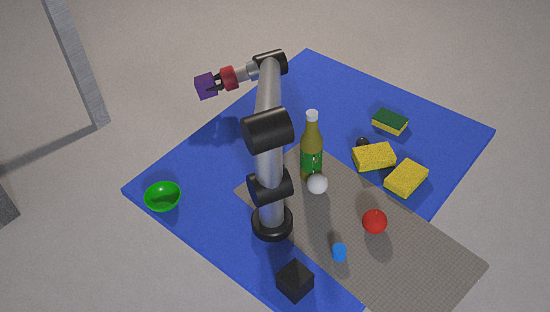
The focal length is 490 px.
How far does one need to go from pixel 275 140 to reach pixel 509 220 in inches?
64.30

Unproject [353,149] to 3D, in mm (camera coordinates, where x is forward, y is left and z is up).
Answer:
(1382, -222, 17)

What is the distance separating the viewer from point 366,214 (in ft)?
3.975

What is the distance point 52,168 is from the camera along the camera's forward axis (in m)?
2.522

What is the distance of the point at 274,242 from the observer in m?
1.219

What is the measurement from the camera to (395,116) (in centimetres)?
148.6

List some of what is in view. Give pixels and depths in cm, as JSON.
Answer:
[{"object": "box", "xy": [294, 281], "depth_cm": 108.3}, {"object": "bowl", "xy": [162, 196], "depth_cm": 133.7}, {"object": "bottle", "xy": [310, 147], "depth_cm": 125.3}, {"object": "ball", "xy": [317, 183], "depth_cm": 128.6}]

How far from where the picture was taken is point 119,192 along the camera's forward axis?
2396 mm

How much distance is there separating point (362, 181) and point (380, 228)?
19.1 centimetres

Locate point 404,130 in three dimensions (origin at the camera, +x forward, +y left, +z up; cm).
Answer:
(148.4, -39.1, 7.7)

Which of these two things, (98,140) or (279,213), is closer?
(279,213)

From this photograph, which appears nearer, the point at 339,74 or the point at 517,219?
the point at 339,74

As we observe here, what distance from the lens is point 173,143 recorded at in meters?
2.612

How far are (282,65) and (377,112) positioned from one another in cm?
32.2

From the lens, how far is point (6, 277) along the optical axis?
209.0 centimetres

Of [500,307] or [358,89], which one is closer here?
[358,89]

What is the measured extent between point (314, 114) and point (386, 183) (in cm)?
28.9

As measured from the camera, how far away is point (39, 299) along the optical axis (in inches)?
79.24
